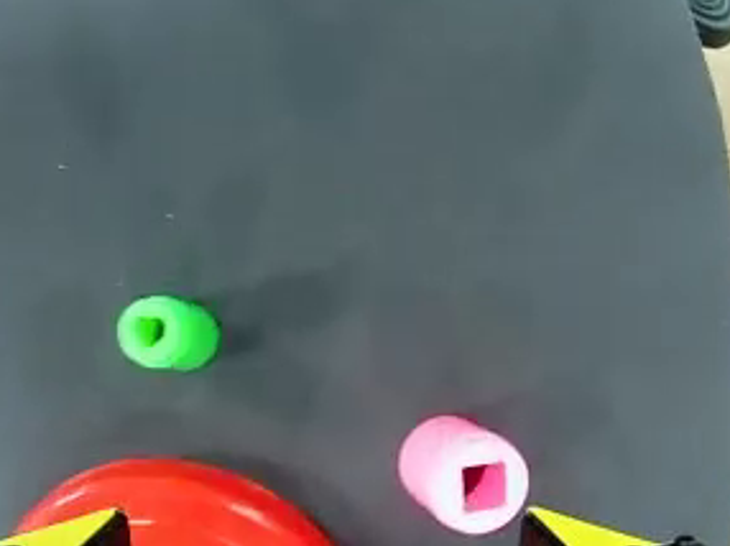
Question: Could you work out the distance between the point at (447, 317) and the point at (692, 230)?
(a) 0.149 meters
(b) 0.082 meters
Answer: a

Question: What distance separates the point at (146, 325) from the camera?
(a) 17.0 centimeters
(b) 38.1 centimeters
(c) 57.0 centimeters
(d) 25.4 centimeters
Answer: a

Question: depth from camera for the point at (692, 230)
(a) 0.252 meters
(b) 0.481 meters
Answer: a

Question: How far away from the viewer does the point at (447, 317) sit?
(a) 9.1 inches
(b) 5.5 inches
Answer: a

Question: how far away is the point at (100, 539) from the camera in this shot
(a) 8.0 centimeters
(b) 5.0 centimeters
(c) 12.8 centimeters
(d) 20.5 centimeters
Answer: a

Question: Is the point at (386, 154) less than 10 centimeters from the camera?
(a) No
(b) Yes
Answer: a

